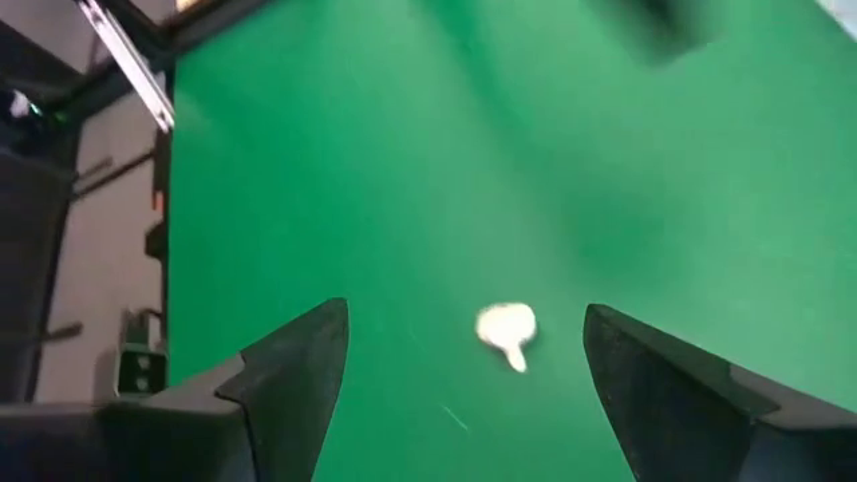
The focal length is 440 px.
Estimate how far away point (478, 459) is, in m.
0.263
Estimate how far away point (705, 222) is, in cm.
26.6
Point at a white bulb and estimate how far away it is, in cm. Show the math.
Pixel: (506, 319)
Edges: (477, 326), (529, 339)
Span in the image = sqrt((529 - 477)^2 + (339 - 326)^2) = 54 px
Physical span ≈ 3.2 cm
Depth = focal length * physical span / span in the image = 440 * 3.2 / 54 = 26.1 cm
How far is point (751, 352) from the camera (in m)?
0.234
